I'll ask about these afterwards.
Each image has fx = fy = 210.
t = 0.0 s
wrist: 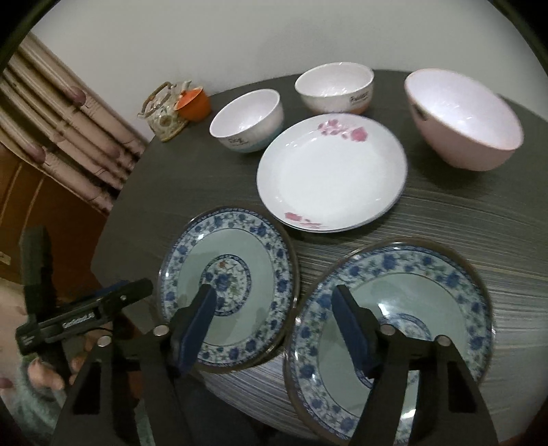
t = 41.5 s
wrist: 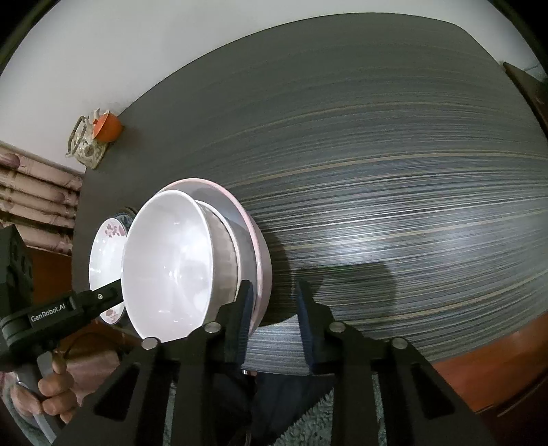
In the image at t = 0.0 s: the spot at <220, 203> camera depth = 11.2 inches
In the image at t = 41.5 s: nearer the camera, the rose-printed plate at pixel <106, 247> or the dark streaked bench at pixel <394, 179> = the dark streaked bench
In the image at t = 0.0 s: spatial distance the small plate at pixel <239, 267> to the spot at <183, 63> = 21.9 inches
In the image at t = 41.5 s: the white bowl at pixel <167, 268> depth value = 7.1 inches
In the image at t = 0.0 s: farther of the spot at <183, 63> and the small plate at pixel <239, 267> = the spot at <183, 63>
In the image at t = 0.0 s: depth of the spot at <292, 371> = 5.8 inches
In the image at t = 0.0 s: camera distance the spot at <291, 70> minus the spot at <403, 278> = 8.6 inches
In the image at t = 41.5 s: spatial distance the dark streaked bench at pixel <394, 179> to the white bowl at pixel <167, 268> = 9.1 inches
